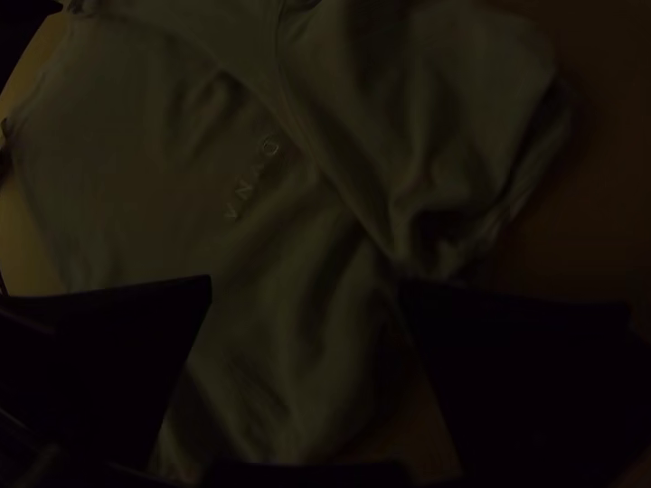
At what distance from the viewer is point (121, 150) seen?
0.207 metres

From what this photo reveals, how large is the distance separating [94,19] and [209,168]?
35.2cm

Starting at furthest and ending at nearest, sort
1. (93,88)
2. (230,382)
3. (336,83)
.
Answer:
(93,88), (230,382), (336,83)

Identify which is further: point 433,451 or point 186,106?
point 186,106

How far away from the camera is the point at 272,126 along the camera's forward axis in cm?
18.1

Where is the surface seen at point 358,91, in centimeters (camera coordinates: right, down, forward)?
(1.8, -7.7, 14.4)

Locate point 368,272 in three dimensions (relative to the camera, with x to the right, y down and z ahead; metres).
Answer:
(0.022, 0.015, 0.158)

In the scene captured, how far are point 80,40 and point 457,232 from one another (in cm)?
48.5

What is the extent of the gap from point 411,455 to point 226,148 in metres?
0.228

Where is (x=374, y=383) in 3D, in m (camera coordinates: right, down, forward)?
(0.028, 0.079, 0.162)

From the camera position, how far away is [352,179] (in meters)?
0.150

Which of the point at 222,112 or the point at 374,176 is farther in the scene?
the point at 222,112

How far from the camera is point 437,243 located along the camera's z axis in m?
0.146

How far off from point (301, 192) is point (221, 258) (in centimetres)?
6.5

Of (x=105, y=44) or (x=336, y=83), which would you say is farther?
(x=105, y=44)

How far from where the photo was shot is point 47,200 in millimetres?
229

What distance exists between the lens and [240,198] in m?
0.181

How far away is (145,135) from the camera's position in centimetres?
20.3

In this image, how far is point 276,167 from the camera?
0.175m

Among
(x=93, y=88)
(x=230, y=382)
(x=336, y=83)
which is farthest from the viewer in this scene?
(x=93, y=88)

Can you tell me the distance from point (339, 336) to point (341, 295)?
0.081 feet

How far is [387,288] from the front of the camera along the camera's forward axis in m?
0.157

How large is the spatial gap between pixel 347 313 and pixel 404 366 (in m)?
0.045
